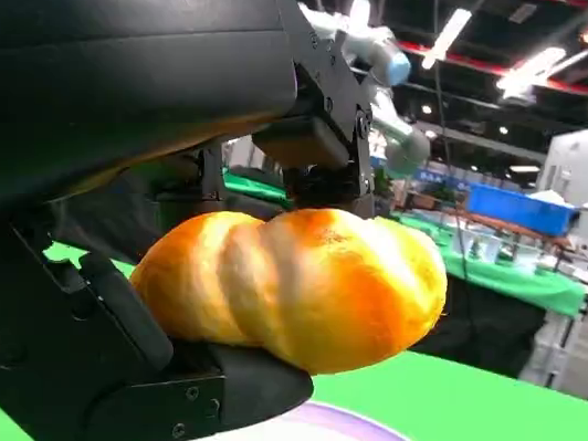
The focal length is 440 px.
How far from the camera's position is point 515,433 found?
1.225 feet

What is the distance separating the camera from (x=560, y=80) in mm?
5229

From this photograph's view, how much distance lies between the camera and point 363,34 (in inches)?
64.12

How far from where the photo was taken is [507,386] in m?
0.48

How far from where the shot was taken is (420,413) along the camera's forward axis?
0.38m

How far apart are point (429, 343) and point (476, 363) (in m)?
0.10

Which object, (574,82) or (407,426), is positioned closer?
(407,426)

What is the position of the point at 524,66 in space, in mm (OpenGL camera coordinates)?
(2720, 1823, -5072)

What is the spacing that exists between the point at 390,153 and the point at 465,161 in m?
4.62

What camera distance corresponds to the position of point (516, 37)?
4931 millimetres

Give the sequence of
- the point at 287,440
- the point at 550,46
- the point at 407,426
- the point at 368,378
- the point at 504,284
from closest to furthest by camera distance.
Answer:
1. the point at 287,440
2. the point at 407,426
3. the point at 368,378
4. the point at 504,284
5. the point at 550,46

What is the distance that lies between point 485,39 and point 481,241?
5.18m

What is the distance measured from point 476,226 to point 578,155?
0.59 m

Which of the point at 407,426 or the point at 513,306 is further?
the point at 513,306

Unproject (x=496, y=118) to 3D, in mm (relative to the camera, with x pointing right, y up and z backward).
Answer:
(2654, 1336, -5637)

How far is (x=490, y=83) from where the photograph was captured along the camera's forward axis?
563.6 cm

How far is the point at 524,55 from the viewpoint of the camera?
526.9 centimetres
